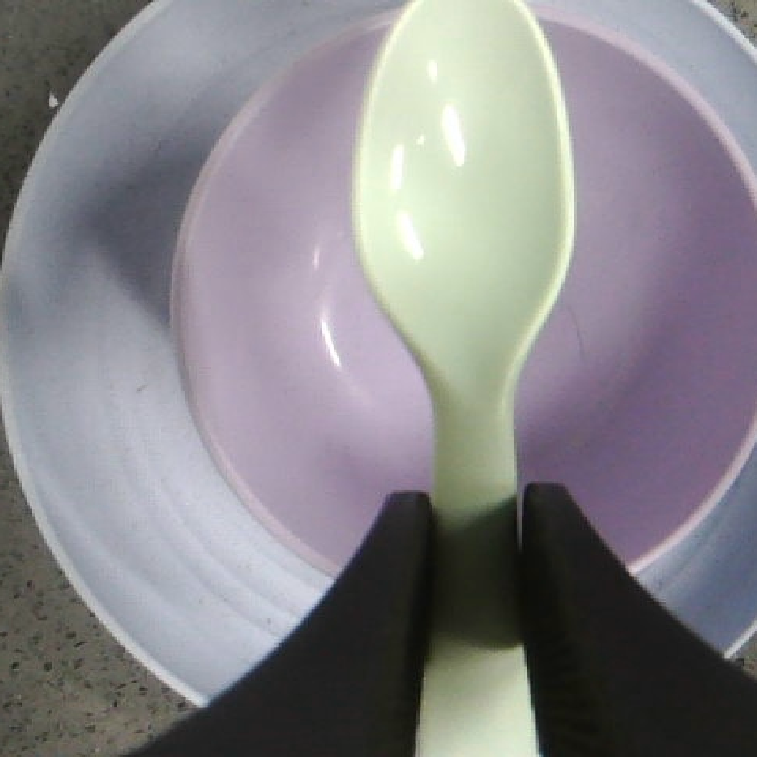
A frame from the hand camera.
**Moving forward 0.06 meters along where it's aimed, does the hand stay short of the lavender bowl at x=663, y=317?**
Yes

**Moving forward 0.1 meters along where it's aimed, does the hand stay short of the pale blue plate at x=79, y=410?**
No

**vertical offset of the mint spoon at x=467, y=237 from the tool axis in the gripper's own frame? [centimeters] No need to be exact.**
Move 4 centimeters up.

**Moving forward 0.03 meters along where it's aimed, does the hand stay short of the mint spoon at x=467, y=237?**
No

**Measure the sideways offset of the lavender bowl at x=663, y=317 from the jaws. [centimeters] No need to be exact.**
5 centimeters right, roughly.

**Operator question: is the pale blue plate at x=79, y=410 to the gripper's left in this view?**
Yes

